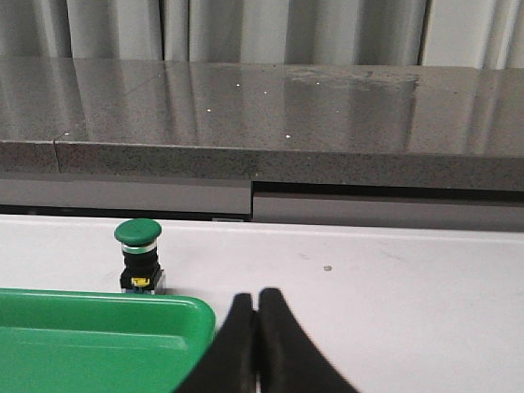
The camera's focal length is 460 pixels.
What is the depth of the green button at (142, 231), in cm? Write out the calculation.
Actual size ≈ 3.7 cm
Edges: (115, 231), (161, 231)
Apparent size = 161 - 115 = 46 px
Depth = focal length · actual size / apparent size = 460 · 3.7 / 46 = 37.0 cm
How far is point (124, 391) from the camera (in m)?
0.32
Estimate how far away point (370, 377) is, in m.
0.34
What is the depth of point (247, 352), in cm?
8.4
